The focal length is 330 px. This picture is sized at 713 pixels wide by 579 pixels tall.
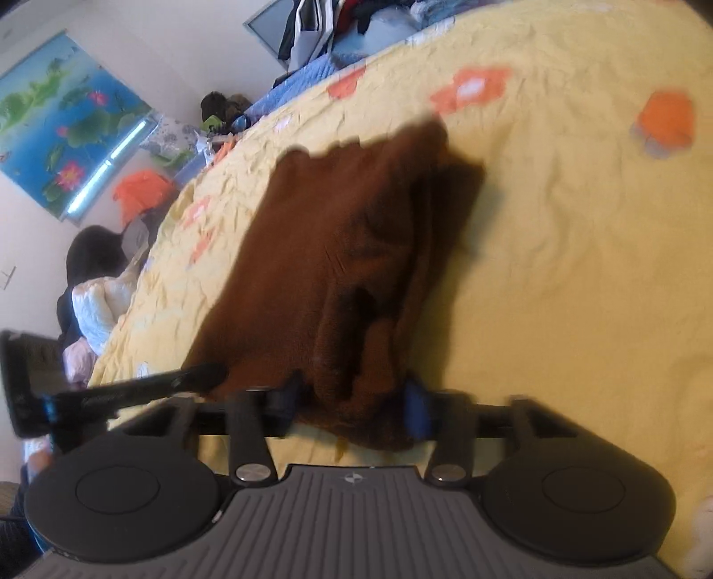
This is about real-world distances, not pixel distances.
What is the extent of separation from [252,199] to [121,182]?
1.502 meters

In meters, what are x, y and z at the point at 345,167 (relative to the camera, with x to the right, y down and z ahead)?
(-0.005, -0.099, 0.237)

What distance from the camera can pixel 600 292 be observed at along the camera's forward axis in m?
0.122

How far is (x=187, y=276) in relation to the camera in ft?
1.522

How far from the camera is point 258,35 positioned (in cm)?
192.3

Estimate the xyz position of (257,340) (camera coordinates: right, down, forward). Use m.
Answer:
(-0.058, 0.026, 0.197)

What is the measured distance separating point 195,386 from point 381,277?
147 millimetres

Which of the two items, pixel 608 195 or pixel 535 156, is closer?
pixel 608 195

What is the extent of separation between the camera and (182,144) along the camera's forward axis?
211.5 centimetres

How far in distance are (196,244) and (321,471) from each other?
0.541 m

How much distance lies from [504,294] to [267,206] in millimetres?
215

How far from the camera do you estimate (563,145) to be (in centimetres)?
17.1

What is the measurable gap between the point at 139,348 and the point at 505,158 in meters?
0.558

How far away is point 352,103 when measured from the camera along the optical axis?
1.421 feet

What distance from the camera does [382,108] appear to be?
36.4 centimetres

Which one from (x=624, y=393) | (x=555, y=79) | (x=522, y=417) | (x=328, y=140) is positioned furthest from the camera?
(x=328, y=140)

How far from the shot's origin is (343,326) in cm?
13.1

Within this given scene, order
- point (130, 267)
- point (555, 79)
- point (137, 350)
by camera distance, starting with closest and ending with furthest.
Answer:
point (555, 79) → point (137, 350) → point (130, 267)

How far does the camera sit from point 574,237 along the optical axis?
143 mm

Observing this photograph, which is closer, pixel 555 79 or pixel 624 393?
pixel 624 393

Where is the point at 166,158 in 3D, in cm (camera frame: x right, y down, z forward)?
(-143.8, -107.7, 210.8)

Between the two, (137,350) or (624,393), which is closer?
(624,393)

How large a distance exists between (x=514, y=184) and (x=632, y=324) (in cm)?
11.7
